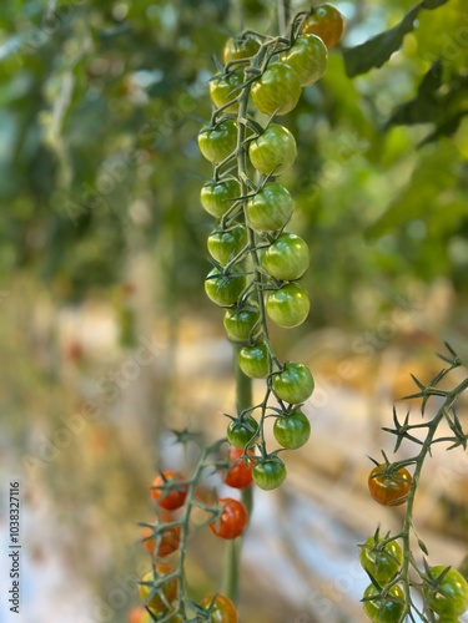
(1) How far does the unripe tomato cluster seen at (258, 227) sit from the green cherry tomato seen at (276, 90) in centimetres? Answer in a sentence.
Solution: The green cherry tomato seen at (276, 90) and the unripe tomato cluster seen at (258, 227) sit about 7.6 cm from each other.
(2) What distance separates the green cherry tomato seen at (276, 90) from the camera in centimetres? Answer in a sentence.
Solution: As far as I can tell, the green cherry tomato seen at (276, 90) is 52.5 cm from the camera.
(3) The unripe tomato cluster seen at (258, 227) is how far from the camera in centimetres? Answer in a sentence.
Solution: From the viewpoint of this photo, the unripe tomato cluster seen at (258, 227) is 51.6 cm away.
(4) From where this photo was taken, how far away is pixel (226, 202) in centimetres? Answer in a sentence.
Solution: From the lens, pixel (226, 202) is about 55.0 cm away.
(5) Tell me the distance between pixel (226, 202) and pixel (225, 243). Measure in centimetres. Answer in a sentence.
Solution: The segment joining pixel (226, 202) and pixel (225, 243) has a length of 2.5 cm.
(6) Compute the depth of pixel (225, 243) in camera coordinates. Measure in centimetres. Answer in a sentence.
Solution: Pixel (225, 243) sits 54.3 cm from the camera.
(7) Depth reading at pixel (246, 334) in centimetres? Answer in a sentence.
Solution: Pixel (246, 334) sits 55.3 cm from the camera.
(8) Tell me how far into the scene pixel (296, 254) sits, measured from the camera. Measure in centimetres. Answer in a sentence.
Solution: The range from the camera to pixel (296, 254) is 51.2 cm.
